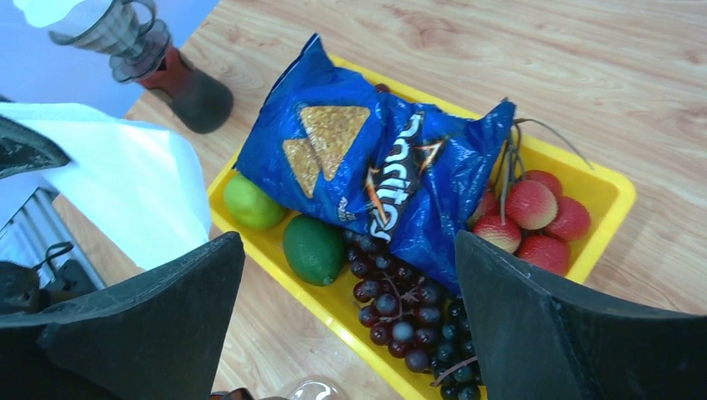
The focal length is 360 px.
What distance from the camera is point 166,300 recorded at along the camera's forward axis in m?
0.088

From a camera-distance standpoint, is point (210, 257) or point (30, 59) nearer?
point (210, 257)

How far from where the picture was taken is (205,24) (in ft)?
2.196

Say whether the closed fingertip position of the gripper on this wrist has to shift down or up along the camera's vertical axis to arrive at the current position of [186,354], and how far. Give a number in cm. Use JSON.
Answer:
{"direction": "down", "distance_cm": 2.5}

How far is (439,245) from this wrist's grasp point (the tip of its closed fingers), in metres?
0.180

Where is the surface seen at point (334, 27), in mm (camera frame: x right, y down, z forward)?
(-23, -262, 547)

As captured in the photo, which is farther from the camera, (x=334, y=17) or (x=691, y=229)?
(x=334, y=17)

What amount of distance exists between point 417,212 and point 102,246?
1.664ft

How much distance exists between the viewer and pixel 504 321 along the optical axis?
0.101 m

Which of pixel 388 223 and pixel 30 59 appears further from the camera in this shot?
pixel 30 59

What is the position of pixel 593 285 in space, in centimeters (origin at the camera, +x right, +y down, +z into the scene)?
(21.8, 7.8, 31.7)

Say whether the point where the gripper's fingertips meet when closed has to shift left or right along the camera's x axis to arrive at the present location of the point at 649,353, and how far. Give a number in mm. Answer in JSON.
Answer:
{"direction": "right", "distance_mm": 50}

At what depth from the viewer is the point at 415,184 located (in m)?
0.306

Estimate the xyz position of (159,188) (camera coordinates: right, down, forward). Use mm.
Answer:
(-67, -3, 126)

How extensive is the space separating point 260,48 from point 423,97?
13.51 inches

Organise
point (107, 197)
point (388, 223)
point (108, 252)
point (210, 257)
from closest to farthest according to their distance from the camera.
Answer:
1. point (210, 257)
2. point (107, 197)
3. point (388, 223)
4. point (108, 252)

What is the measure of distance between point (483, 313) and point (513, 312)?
0.022 m

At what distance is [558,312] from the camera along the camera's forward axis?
0.075 m

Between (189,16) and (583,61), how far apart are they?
2.189 feet

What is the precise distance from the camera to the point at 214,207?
426mm

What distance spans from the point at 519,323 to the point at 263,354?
14.46 inches

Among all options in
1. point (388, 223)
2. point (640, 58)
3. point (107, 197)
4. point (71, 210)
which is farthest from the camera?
point (71, 210)

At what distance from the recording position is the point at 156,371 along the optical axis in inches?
3.28

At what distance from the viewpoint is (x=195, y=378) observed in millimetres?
104

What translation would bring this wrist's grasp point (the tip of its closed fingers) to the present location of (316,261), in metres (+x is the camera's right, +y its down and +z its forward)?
(-0.026, 0.043, 0.197)

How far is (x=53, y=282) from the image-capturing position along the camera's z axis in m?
0.538

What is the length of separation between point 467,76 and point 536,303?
40.7cm
